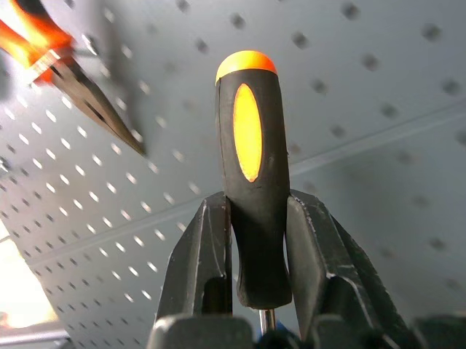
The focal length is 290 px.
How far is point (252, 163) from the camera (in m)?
0.088
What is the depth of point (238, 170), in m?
0.090
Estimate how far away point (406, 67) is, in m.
0.122
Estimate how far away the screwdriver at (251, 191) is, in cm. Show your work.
True size ~ 2.0 cm
Endpoints: (225, 194), (289, 188)
Apparent size = sqrt((289 - 225)**2 + (194 - 188)**2) = 64 px
Distance from the camera = focal length * true size / apparent size = 290 * 2.0 / 64 = 9.1 cm
